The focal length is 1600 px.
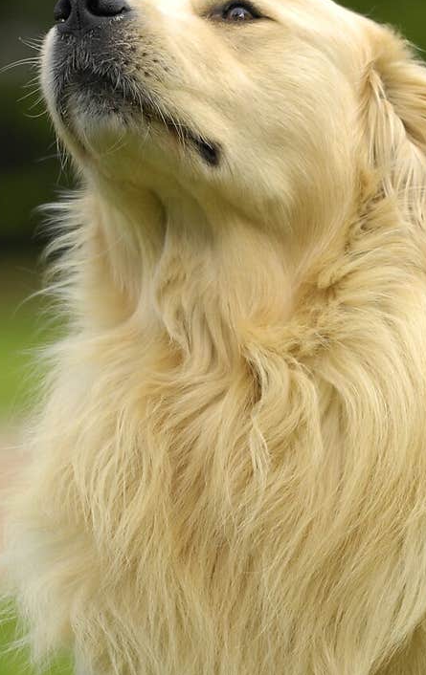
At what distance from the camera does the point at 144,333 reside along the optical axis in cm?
354

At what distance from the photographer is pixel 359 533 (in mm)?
3234

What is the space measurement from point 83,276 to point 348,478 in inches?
33.8

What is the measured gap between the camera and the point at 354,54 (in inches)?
147

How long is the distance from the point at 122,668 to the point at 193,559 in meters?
0.27

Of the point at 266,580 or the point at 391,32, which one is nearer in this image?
the point at 266,580

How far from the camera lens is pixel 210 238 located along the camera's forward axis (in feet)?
11.6

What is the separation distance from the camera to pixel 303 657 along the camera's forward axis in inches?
125

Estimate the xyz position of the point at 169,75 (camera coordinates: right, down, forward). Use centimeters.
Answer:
(-9, -55, 341)

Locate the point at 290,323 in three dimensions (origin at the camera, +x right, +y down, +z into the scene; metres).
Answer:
(0.17, -0.03, 3.42)

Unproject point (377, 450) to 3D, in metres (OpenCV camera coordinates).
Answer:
(0.34, 0.23, 3.26)

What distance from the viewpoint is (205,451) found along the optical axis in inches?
132

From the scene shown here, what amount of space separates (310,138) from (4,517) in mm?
1102

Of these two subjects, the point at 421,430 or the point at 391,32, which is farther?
the point at 391,32

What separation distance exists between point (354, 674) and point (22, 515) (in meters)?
0.82

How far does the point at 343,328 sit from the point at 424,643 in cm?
69

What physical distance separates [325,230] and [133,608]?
2.97 ft

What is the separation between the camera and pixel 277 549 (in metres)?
3.24

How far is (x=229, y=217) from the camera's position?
3489 millimetres

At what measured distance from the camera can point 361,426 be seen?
10.7ft
